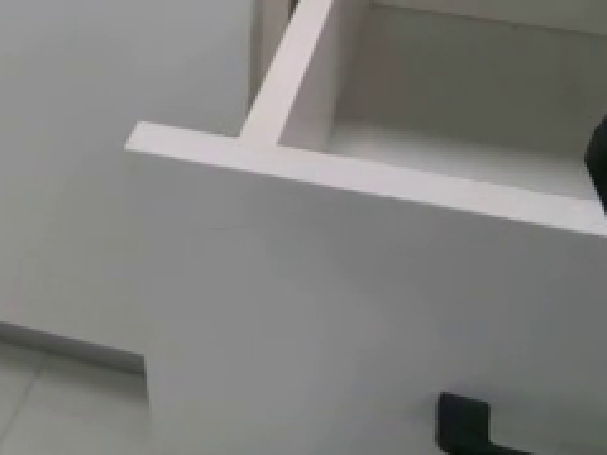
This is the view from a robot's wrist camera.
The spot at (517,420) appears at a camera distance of 33.8 cm.
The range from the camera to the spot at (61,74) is 54.6 cm.
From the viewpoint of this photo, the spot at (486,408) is 33.6 cm away.
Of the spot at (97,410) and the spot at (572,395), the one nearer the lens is the spot at (572,395).
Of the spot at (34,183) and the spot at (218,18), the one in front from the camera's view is the spot at (218,18).
